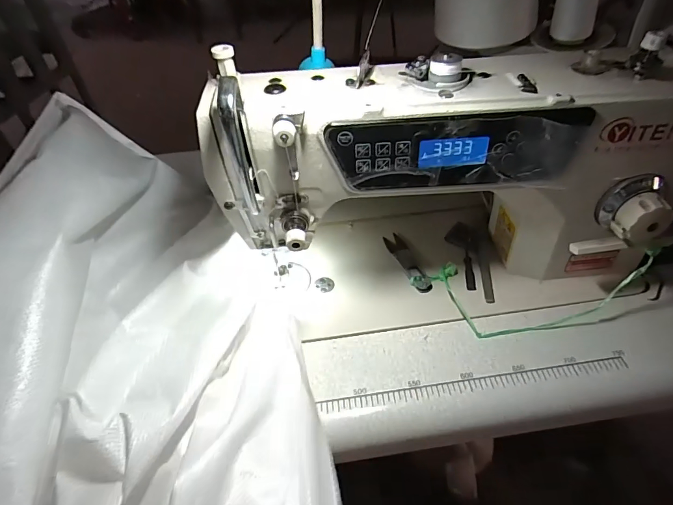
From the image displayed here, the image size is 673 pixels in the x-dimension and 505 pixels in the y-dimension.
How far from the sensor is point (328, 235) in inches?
20.56

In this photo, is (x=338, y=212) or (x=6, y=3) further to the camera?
(x=6, y=3)

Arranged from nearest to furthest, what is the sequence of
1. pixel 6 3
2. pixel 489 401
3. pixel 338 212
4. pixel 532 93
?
pixel 532 93 < pixel 489 401 < pixel 338 212 < pixel 6 3

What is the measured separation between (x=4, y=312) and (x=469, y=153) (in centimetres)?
36.1

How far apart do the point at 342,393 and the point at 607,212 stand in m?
0.294

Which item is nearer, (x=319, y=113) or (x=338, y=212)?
(x=319, y=113)

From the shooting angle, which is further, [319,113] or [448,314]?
[448,314]

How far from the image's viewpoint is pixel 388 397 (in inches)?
14.67

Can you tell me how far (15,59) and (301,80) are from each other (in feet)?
5.375

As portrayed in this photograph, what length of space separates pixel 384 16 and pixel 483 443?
6.010 feet

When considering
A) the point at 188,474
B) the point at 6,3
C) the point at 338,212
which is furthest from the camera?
the point at 6,3

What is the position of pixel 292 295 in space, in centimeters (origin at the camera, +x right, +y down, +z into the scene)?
(-4.6, 4.7, 46.2)

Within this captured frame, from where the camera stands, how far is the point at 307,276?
0.483 metres

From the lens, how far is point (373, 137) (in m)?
0.320

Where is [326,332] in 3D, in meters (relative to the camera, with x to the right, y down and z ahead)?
(-0.009, 0.080, 0.429)

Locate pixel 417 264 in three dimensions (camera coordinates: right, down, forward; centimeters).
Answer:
(9.2, 1.4, 47.5)

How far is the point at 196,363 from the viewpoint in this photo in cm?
35.0

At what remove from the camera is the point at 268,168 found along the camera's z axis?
1.114 ft

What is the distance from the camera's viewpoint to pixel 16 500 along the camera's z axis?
27.4 cm

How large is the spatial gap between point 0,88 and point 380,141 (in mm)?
1706

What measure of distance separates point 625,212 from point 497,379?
0.621 feet

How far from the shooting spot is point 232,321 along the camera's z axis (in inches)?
15.11

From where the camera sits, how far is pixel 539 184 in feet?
1.107
